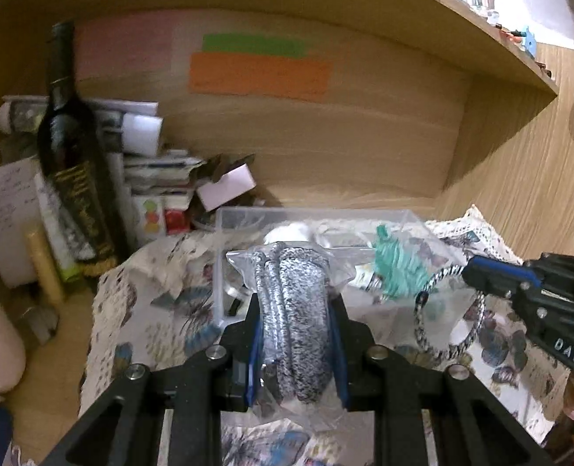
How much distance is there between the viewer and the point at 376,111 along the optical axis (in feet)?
1.291

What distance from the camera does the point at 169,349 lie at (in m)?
0.203

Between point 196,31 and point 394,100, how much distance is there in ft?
1.071

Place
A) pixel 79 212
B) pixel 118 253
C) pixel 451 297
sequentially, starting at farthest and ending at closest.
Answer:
pixel 118 253 → pixel 451 297 → pixel 79 212

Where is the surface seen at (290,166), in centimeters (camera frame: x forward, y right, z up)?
(40.8, 0.4, 10.3)

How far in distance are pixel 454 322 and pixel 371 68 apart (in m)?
0.376

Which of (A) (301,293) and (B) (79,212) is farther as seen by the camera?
(B) (79,212)

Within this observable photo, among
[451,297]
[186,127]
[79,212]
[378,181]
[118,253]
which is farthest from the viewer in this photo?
[378,181]

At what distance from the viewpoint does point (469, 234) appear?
16.64 inches

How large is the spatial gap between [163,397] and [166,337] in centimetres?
17.1

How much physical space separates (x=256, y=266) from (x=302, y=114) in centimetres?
32.8

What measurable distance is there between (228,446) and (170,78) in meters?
0.403

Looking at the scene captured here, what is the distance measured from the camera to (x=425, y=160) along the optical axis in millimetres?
463

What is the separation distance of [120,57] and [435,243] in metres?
0.471

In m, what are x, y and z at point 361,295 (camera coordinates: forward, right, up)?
(0.226, 0.065, -0.055)

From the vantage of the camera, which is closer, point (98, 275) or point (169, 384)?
point (169, 384)

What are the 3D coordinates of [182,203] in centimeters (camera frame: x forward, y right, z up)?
(28.8, -11.8, 3.3)

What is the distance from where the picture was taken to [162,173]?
25.5 cm

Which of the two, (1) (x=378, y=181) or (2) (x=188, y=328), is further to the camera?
(1) (x=378, y=181)

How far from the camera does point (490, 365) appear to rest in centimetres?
19.8

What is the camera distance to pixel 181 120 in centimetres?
33.0

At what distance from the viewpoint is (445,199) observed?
0.506 m

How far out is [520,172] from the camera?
1.046 feet
